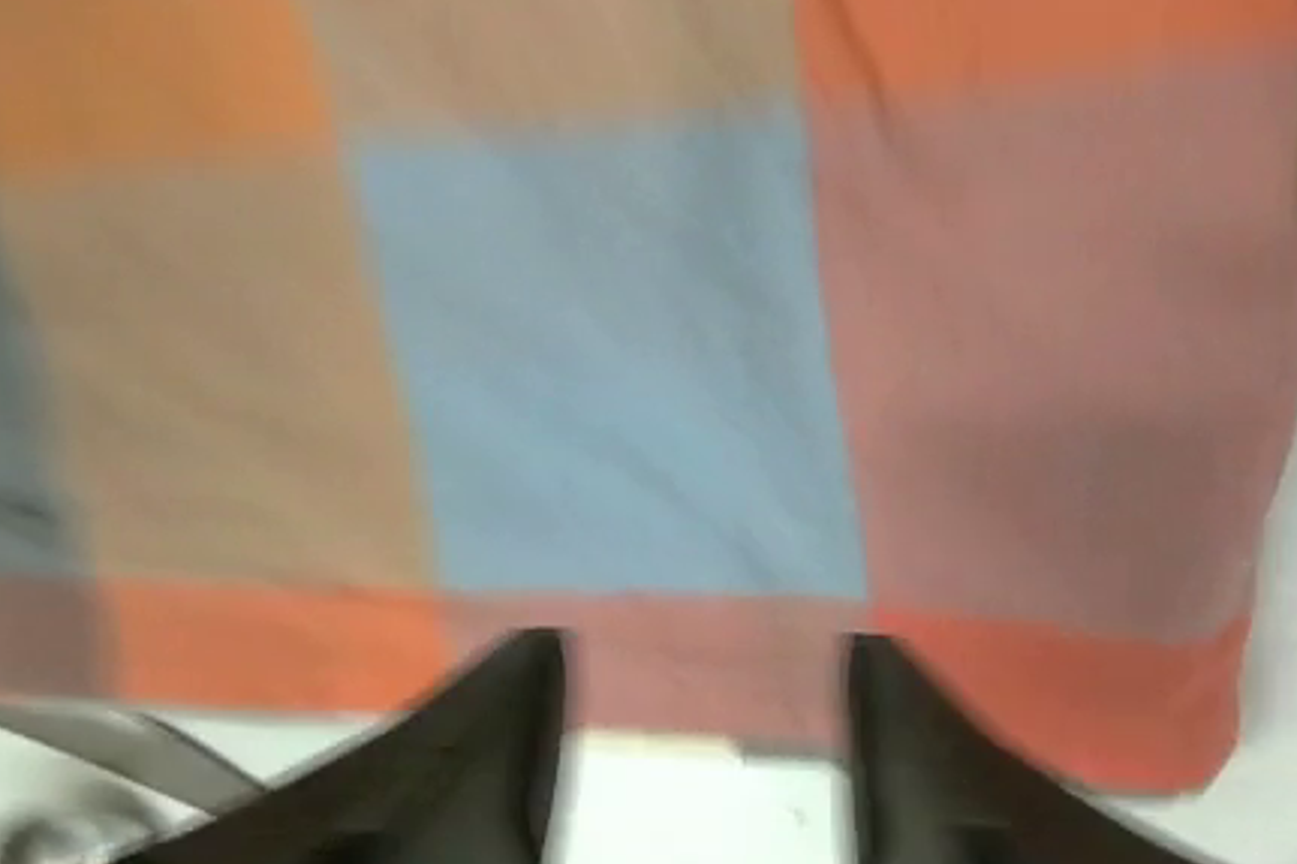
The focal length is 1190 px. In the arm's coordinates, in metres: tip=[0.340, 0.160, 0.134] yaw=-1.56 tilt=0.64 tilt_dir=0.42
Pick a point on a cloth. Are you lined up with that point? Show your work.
Cloth: at (350, 233)
Spot straight below the gripper: (868, 464)
Offset right in the image: about -0.117 m
Offset up in the image: about 0.044 m
Image right, in the arm's axes = (cos(yaw), sin(yaw)) = (cos(-1.56), sin(-1.56)) = (0.011, -1.000)
Image up, in the arm's axes = (-sin(yaw), cos(yaw)) = (1.000, 0.011)
Move = offset right * image right + offset up * image up = -0.117 * (0.011, -1.000) + 0.044 * (1.000, 0.011) = (0.043, 0.117) m
Goal = tip + move = (0.340, 0.160) + (0.043, 0.117) = (0.383, 0.277) m
Distance to move = sqrt(0.043^2 + 0.117^2) = 0.125 m
Lined up (within 0.02 m)? 0.125 >= 0.02, so no
